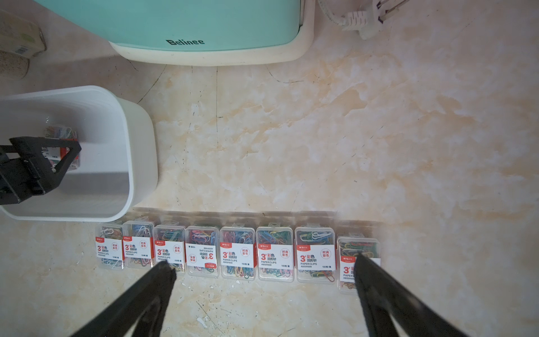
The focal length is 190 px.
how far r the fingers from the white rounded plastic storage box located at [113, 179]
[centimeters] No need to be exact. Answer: About 34 centimeters.
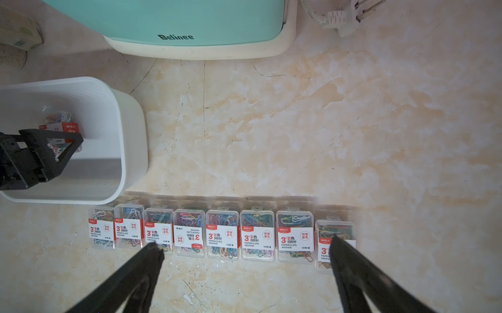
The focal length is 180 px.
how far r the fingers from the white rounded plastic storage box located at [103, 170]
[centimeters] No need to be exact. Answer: About 34 centimeters.
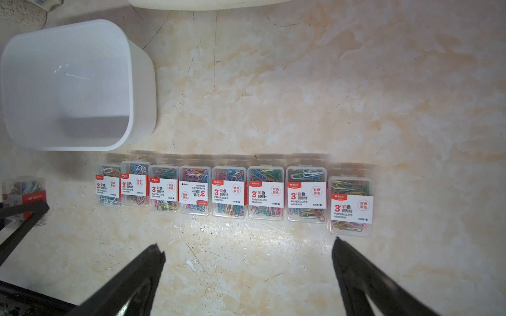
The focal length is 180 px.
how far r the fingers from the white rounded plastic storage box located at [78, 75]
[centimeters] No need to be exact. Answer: About 43 centimeters.
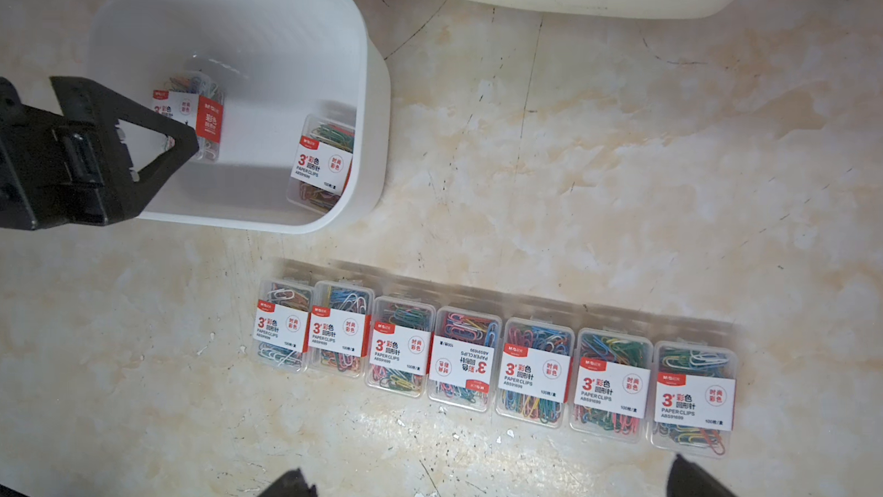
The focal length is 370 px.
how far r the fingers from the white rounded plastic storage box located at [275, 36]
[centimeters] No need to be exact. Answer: About 37 centimeters.
